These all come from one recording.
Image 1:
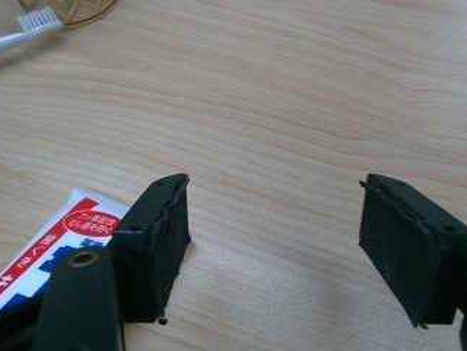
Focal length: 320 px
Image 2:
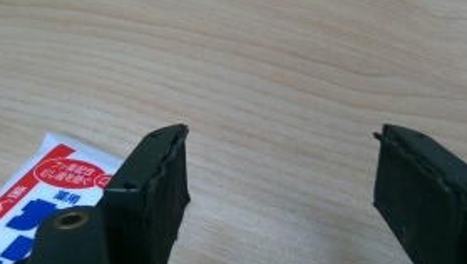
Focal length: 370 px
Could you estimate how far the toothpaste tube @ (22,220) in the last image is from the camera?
Approx. 12.0 cm.
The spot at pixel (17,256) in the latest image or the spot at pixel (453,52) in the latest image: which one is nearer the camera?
The spot at pixel (17,256) in the latest image.
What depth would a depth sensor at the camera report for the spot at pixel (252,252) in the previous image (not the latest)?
Approx. 13.8 cm.
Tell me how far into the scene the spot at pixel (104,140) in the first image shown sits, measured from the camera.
Approx. 17.8 cm.
